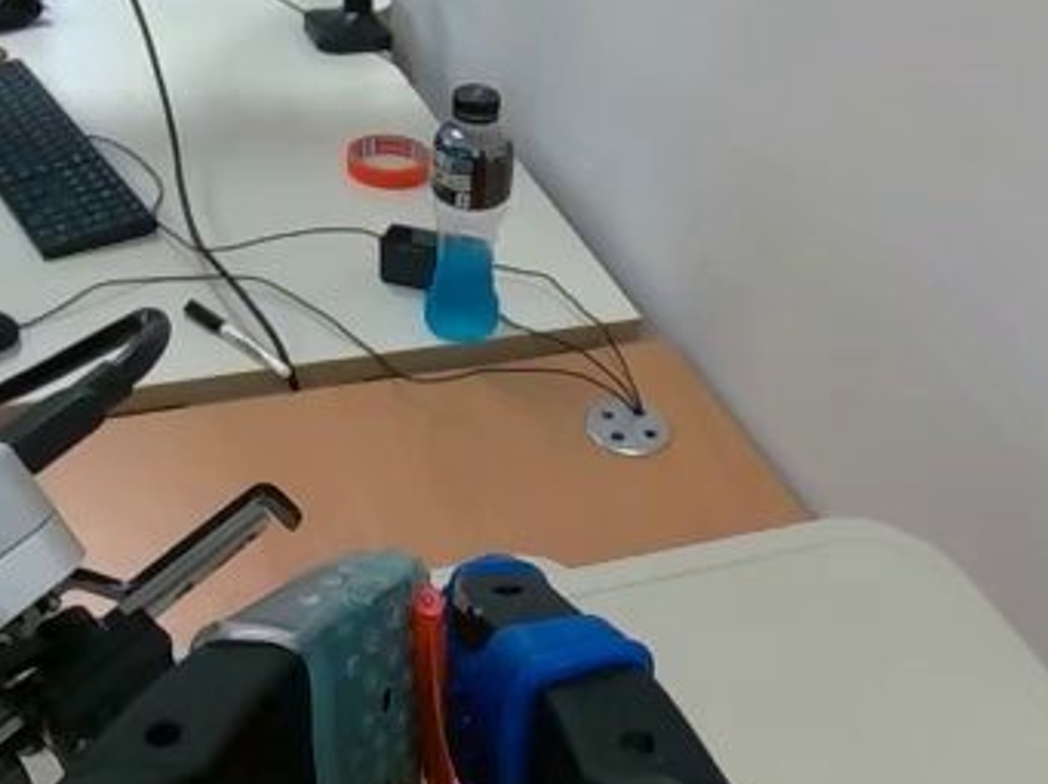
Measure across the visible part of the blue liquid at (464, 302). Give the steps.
Actual size ~ 9.2 cm
Edges: (464, 238), (464, 339)
Size in the image = 339 - 238 = 101 px
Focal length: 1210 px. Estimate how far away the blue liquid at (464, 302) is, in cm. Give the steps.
Distance from the camera = focal length * actual size / size in the image = 1210 * 9.2 / 101 = 110.2 cm
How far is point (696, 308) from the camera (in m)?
1.100
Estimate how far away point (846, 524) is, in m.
0.654
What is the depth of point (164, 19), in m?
1.525
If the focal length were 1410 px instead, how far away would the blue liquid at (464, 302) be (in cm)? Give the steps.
Distance from the camera = focal length * actual size / size in the image = 1410 * 9.2 / 101 = 128.4 cm
